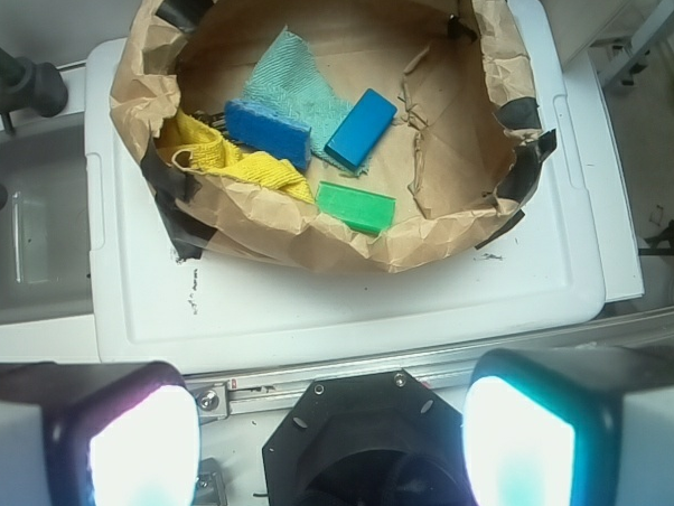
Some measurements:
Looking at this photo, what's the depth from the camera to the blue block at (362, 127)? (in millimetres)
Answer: 287
